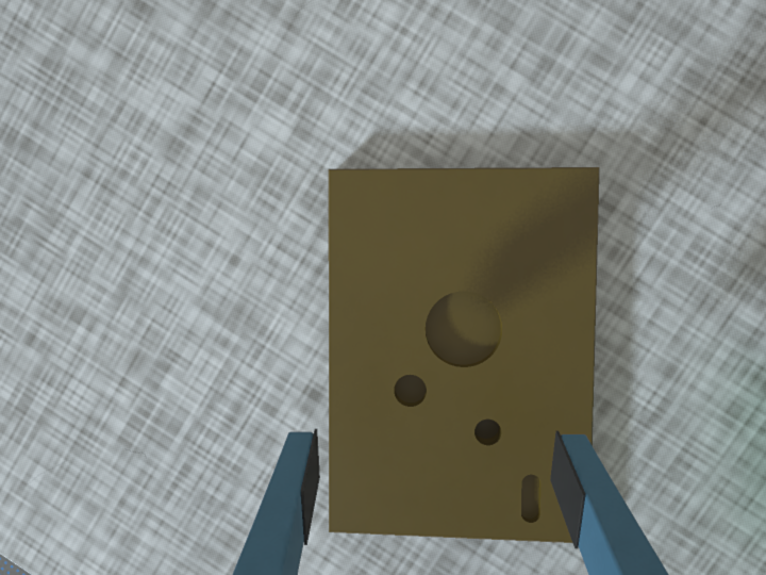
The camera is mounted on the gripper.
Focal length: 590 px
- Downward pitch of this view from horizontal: 84°
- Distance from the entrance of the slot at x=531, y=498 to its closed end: 0.003m
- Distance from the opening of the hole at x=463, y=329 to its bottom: 0.004m
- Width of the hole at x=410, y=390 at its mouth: 0.010m
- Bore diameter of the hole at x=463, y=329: 0.024m
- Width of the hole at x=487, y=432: 0.008m
